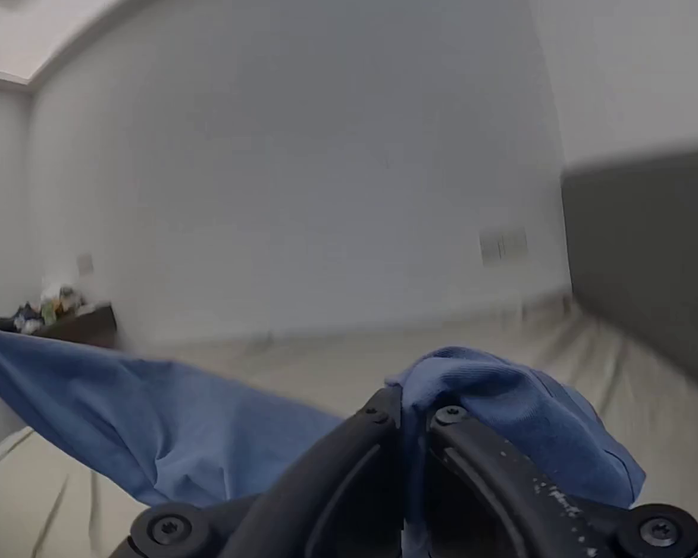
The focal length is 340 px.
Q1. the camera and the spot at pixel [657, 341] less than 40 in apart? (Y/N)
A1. Y

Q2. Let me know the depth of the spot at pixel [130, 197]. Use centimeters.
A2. 146.4 cm, roughly.

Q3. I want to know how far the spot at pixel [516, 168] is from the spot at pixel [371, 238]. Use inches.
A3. The distance is about 23.7 in.

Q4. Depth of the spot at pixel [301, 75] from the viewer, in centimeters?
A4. 117.6 cm, roughly.

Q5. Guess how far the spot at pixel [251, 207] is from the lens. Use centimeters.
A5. I'd say 132.2 cm.

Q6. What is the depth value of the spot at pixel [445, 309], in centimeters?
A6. Somewhere near 123.9 cm.

